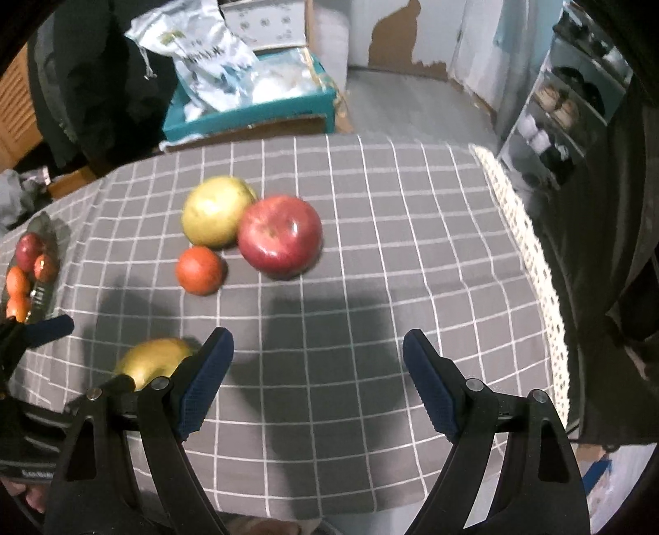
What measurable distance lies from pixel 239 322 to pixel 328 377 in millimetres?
95

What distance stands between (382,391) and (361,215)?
18.0 centimetres

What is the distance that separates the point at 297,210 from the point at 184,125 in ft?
1.221

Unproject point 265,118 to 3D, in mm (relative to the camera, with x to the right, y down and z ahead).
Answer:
(-102, -283, 421)

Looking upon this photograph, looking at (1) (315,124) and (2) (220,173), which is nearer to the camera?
(2) (220,173)

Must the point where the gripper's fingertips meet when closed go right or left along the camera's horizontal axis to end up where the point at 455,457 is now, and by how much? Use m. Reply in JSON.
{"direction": "right", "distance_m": 0.033}

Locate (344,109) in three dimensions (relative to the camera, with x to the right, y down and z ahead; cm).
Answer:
(5.3, -32.5, 45.2)

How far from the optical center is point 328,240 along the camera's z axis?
10.26 inches

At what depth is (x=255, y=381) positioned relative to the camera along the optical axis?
0.644ft

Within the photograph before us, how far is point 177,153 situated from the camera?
0.945ft

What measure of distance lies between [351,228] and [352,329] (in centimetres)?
10.6

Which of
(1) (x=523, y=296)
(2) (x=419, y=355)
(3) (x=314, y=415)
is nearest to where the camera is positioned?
(2) (x=419, y=355)

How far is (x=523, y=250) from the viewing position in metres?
0.221

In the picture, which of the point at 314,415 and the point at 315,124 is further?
the point at 315,124

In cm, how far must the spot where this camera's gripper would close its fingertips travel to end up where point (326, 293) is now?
10.8

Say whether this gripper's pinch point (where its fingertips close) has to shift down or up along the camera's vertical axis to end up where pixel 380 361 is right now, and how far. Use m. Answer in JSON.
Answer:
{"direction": "down", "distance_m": 0.046}

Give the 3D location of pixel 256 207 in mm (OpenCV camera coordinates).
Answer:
(-52, -49, 205)

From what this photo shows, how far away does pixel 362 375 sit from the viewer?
0.201 m

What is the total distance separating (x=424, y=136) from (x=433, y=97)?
19.55 inches

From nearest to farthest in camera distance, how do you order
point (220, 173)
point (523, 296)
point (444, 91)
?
point (523, 296) → point (220, 173) → point (444, 91)

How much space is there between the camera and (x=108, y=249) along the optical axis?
9.43 inches

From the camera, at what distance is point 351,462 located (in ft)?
0.507

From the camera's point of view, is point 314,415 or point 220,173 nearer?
point 314,415

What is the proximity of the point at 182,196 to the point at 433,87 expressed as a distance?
1.610 m

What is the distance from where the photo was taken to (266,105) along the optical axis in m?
0.395

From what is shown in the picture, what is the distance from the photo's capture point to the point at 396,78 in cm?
117.6

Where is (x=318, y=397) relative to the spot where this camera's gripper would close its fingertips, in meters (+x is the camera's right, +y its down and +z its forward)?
(-0.001, 0.072, 0.061)
